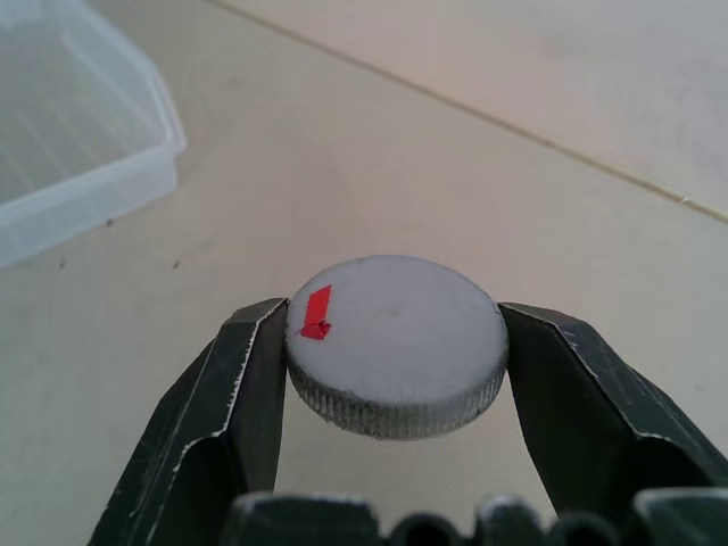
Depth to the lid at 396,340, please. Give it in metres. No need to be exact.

0.09 m from the camera.

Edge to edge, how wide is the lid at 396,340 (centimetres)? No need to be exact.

It measures about 4 cm.

